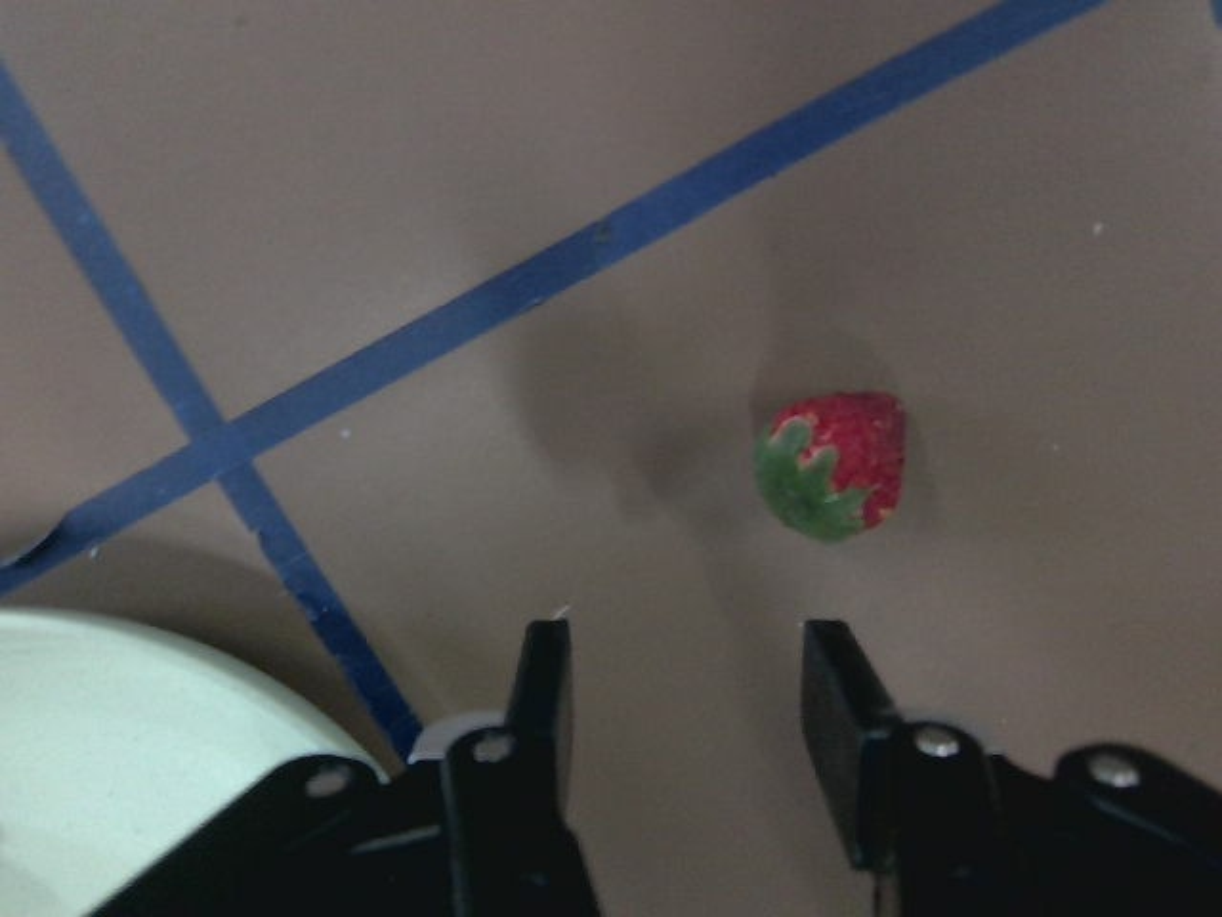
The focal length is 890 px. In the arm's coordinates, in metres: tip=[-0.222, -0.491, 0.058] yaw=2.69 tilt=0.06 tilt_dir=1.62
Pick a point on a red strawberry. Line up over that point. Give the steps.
Red strawberry: pixel (829, 457)
Going straight down, the gripper lands at: (671, 555)
Gap right in the image: about 0.029 m
Gap up in the image: about 0.031 m
Image right, in the arm's axes = (cos(yaw), sin(yaw)) = (cos(2.69), sin(2.69)) = (-0.900, 0.436)
Image up, in the arm's axes = (-sin(yaw), cos(yaw)) = (-0.436, -0.900)
Move = gap right * image right + gap up * image up = 0.029 * (-0.900, 0.436) + 0.031 * (-0.436, -0.900) = (-0.040, -0.015) m
Target = tip + move = (-0.222, -0.491) + (-0.040, -0.015) = (-0.262, -0.506) m
Distance to move = sqrt((-0.040)^2 + (-0.015)^2) = 0.043 m
Lined up before the move (within 0.02 m)? 0.043 >= 0.02, so no
